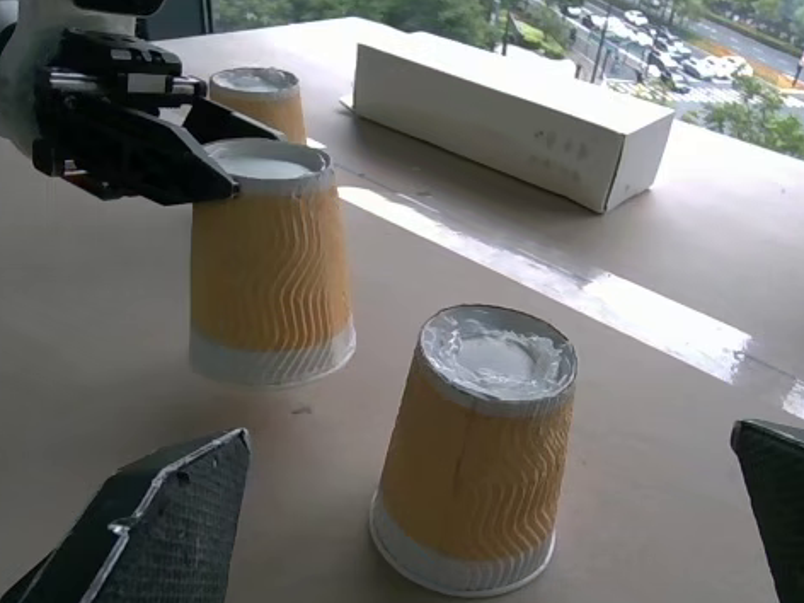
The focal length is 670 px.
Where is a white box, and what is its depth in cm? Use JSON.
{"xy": [583, 142], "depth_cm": 50.1}
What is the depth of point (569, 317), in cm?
39.2
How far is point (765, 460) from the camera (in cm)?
9.3
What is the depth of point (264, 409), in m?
0.307
